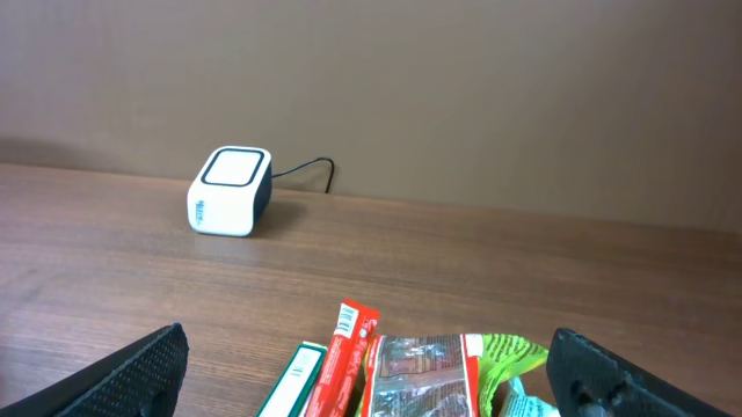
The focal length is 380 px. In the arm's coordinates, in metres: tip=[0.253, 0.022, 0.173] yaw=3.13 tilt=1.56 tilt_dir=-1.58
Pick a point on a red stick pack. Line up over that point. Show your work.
Red stick pack: at (348, 348)
Spot straight below the gripper: below the picture
Error right in the picture ≈ -0.006 m
Error up in the picture ≈ 0.126 m
Picture right, in the arm's axes = (cos(yaw), sin(yaw)) = (cos(3.13), sin(3.13)) = (-1.000, 0.012)
Picture up, in the arm's axes = (-sin(yaw), cos(yaw)) = (-0.012, -1.000)
Move = error right × picture right + error up × picture up = -0.006 × (-1.000, 0.012) + 0.126 × (-0.012, -1.000) = (0.004, -0.126) m
Target = tip + move = (0.253, 0.022) + (0.004, -0.126) = (0.257, -0.104) m
Distance to move = √(0.004² + (-0.126)²) = 0.126 m
Already lined up (within 0.02 m)? 0.126 ≥ 0.02, so no
